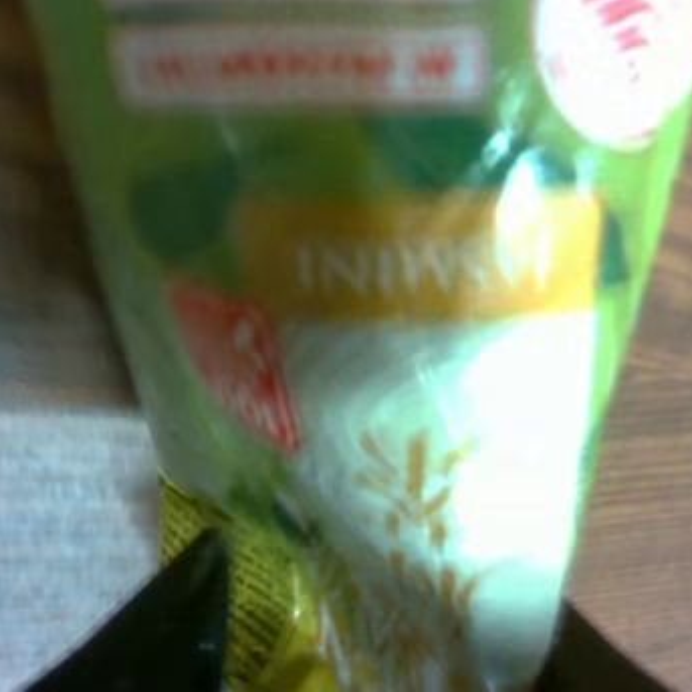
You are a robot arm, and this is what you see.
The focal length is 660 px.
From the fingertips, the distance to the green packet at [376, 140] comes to 6.2 centimetres.
